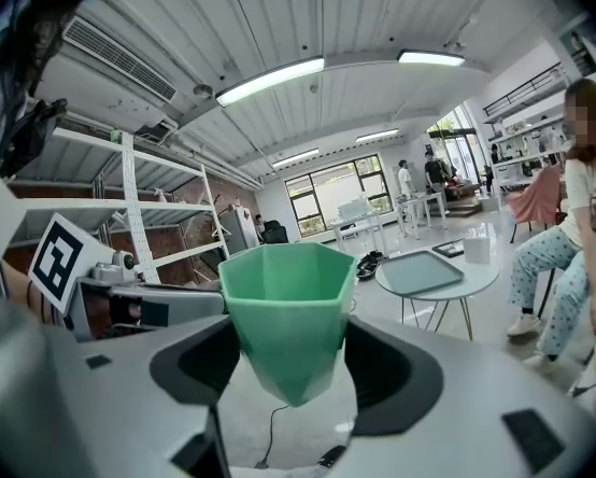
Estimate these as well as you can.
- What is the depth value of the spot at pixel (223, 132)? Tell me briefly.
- That's 2.34 meters.
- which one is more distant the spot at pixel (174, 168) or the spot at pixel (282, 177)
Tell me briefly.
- The spot at pixel (282, 177), I'd say.
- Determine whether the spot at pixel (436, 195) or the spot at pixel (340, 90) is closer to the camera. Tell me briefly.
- That would be the spot at pixel (340, 90).
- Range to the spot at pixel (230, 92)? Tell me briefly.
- Looks like 1.22 meters.
